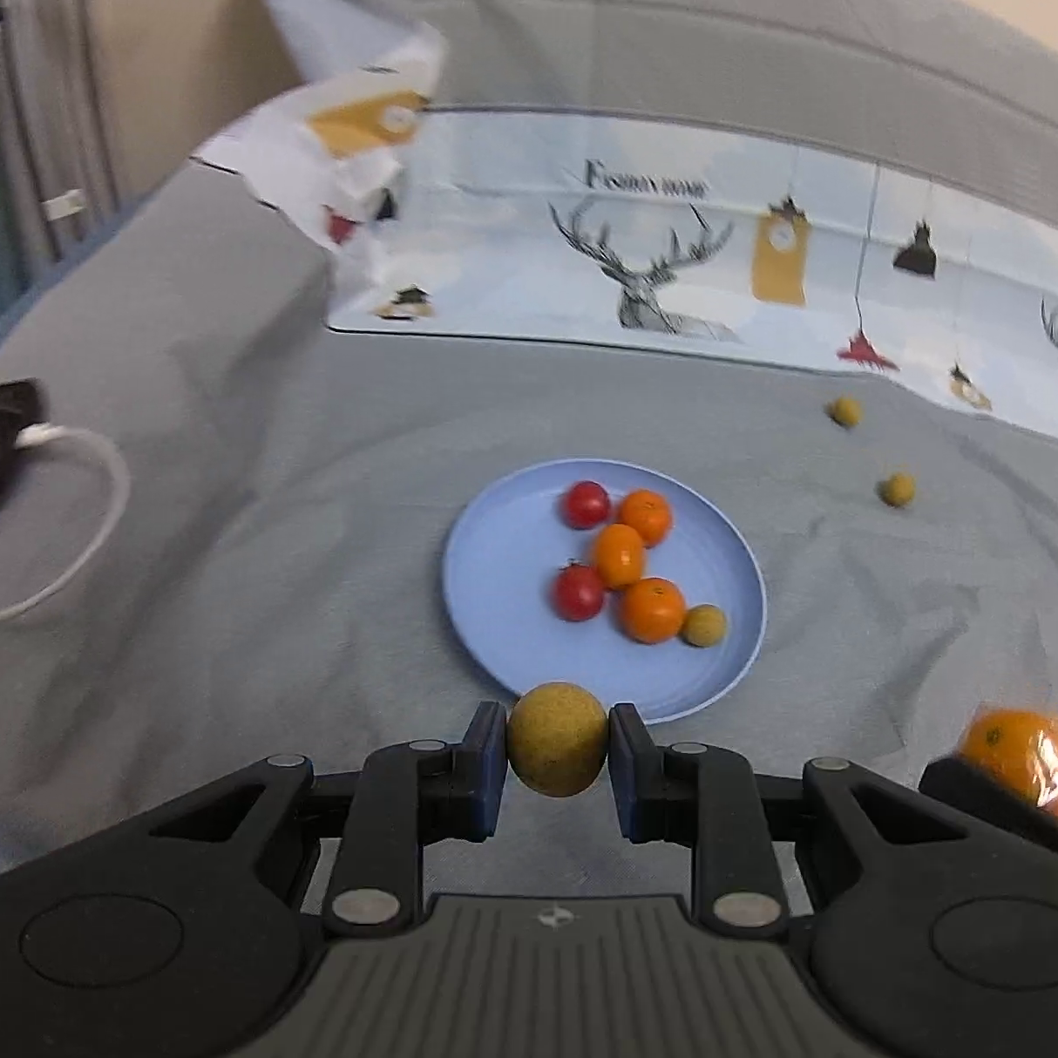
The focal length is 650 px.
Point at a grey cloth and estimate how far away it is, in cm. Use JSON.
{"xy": [262, 606], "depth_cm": 36.2}
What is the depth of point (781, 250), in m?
0.610
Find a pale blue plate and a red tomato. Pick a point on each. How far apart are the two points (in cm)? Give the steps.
Pale blue plate: at (504, 555), depth ≈ 40.5 cm
Red tomato: at (577, 594), depth ≈ 37.6 cm
Gap across the image ≈ 5.0 cm
Depth gap = 40.5 - 37.6 = 2.9 cm
Total distance = sqrt(gap across the image^2 + depth gap^2) = sqrt(5.0^2 + 2.9^2) = 5.8 cm
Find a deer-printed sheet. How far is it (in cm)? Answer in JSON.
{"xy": [625, 233], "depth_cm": 61.3}
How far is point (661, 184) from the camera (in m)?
0.575
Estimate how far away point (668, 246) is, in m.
0.619
